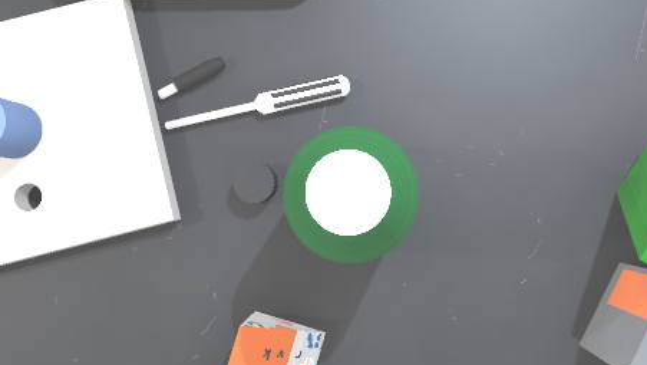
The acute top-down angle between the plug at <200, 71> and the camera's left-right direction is 28 deg.
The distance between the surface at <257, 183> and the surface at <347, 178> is 5.8 inches.
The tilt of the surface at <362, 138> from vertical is 26 deg.
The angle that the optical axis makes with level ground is 86 deg.
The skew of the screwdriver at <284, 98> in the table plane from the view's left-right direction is 13 deg.
